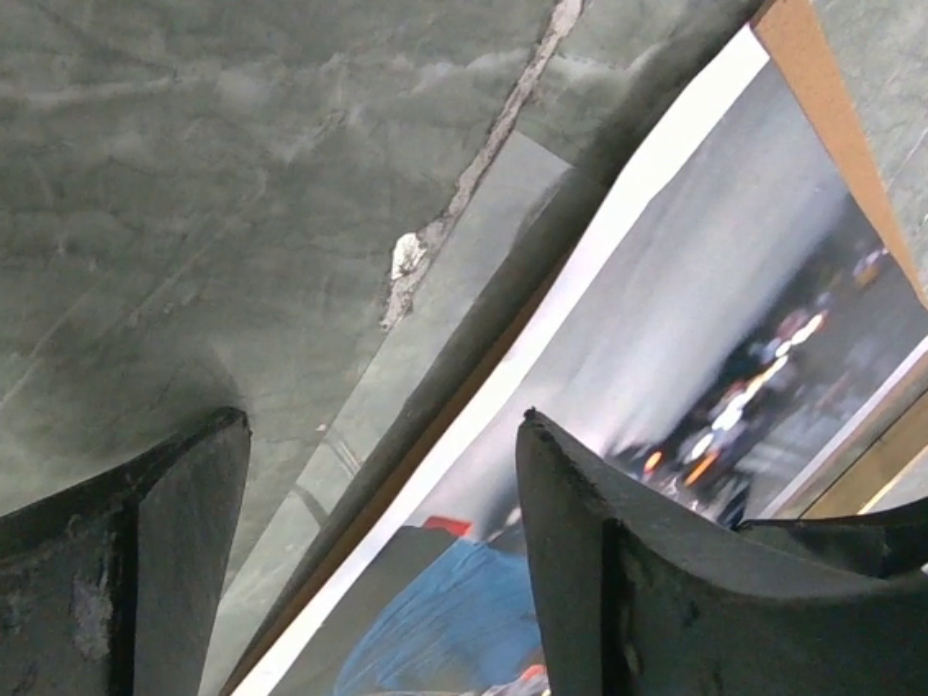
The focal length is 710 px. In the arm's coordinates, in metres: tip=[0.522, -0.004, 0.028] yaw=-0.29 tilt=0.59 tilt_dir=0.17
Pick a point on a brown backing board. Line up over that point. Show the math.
Brown backing board: at (786, 25)
Going straight down, the gripper lands at: (343, 378)
Offset right in the image: about 0.107 m
Offset up in the image: about 0.067 m
Image right, in the arm's axes = (cos(yaw), sin(yaw)) = (cos(-0.29), sin(-0.29)) = (0.958, -0.286)
Image up, in the arm's axes = (-sin(yaw), cos(yaw)) = (0.286, 0.958)
Move = offset right * image right + offset up * image up = 0.107 * (0.958, -0.286) + 0.067 * (0.286, 0.958) = (0.122, 0.034) m
Goal = tip + move = (0.522, -0.004) + (0.122, 0.034) = (0.644, 0.030) m
Distance to move = sqrt(0.122^2 + 0.034^2) = 0.127 m
Lined up before moving (within 0.02 m)? 0.127 >= 0.02, so no
